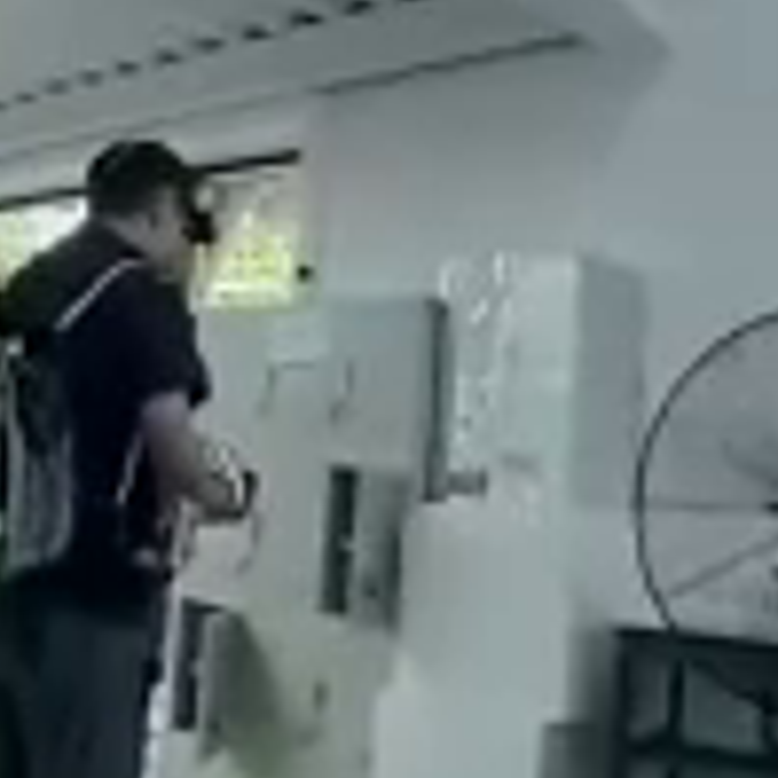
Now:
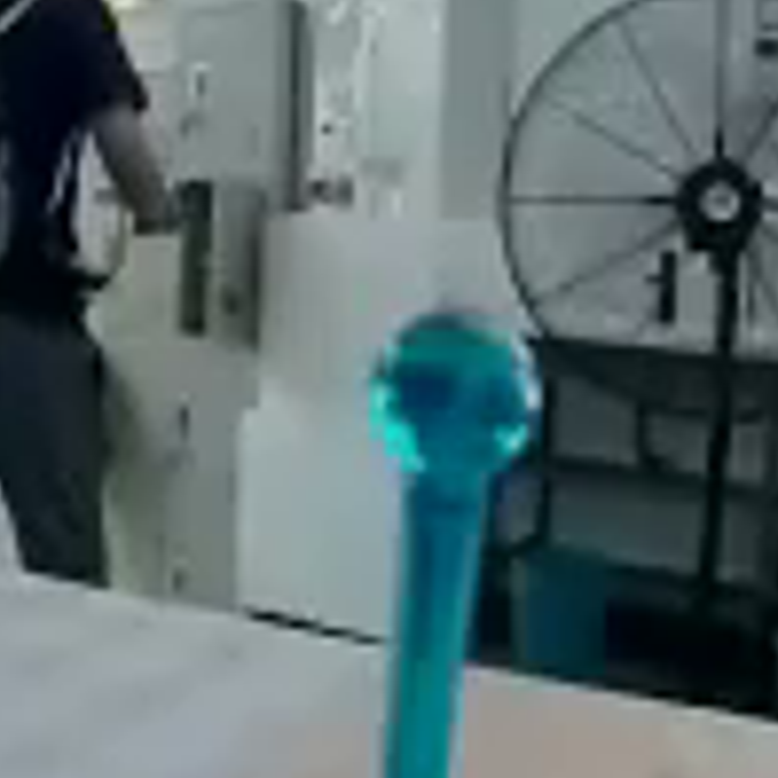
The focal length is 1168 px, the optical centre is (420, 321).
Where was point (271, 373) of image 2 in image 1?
[406, 654]
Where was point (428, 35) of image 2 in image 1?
[562, 336]
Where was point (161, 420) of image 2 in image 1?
[298, 696]
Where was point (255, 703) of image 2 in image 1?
out of view
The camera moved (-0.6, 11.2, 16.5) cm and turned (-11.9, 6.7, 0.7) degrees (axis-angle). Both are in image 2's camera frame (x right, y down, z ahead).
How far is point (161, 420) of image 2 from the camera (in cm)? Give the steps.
In image 1: (298, 696)
Lens distortion: too large to triangulate
Depth by eye: about 305.0 cm
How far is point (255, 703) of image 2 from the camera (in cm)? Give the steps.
In image 1: out of view, so can't triangulate
Depth by eye: about 53.7 cm
